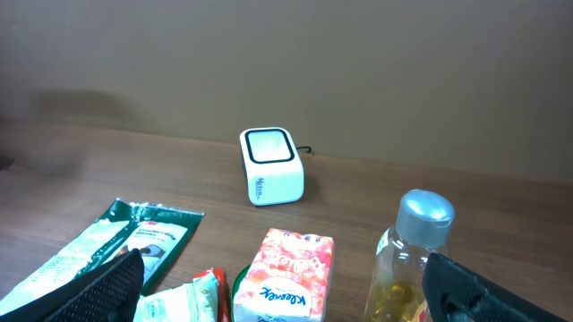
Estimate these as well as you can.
the white-rimmed scanner located at (271, 160) depth (from camera) = 45.6 cm
the bottle located at (414, 238) depth (from camera) = 17.6 cm
the white-rimmed scanner located at (271, 160) breadth = 8.9 cm
